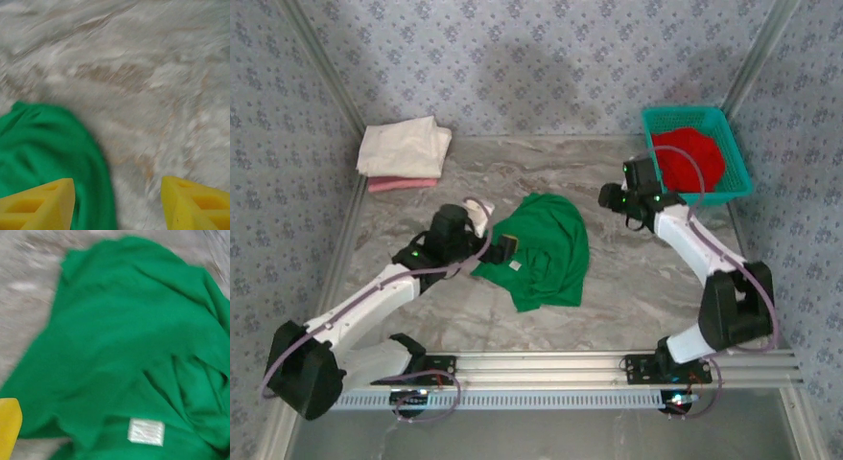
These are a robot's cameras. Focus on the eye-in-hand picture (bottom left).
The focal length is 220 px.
[request] how much to move the arm left or right and up or down so it lines up with the white neck label at x=146, y=430
Use m.
[reply] 0.016 m right, 0.108 m down
[request] How far must you still advance to be level with the white neck label at x=146, y=430, in m?
[reply] Around 0.080 m
